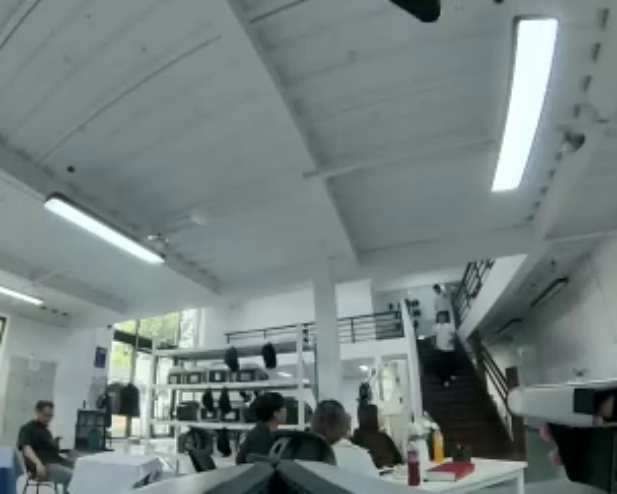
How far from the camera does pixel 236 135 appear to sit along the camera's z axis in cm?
208.4

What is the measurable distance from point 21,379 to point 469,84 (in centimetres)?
683.3

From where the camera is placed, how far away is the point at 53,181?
2076 millimetres

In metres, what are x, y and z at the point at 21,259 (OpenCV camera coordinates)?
(-3.689, 0.001, 3.026)

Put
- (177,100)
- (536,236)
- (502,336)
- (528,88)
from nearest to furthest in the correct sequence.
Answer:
1. (528,88)
2. (177,100)
3. (536,236)
4. (502,336)

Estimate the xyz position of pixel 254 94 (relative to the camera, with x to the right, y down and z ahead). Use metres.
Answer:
(-0.313, -0.948, 1.832)

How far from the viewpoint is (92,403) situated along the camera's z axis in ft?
15.189

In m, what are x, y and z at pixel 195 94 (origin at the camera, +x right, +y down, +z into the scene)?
(-0.668, -0.960, 1.773)

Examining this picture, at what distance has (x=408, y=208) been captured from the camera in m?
2.928

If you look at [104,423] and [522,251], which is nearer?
[522,251]

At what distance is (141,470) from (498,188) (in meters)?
3.693

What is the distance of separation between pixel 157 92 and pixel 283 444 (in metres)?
2.046

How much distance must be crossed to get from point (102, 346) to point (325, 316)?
496.7 centimetres

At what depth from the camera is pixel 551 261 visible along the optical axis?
3944mm

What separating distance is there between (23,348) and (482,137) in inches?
268.53

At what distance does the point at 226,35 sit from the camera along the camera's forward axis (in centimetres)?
133.1

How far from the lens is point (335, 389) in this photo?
10.216 feet

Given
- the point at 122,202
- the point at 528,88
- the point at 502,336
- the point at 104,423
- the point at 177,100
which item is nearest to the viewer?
the point at 528,88

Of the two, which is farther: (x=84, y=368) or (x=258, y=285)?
(x=84, y=368)

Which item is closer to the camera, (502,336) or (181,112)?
(181,112)

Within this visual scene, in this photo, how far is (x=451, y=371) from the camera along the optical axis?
5.650 meters

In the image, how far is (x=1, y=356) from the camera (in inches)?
138.17

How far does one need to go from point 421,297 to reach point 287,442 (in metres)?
6.700
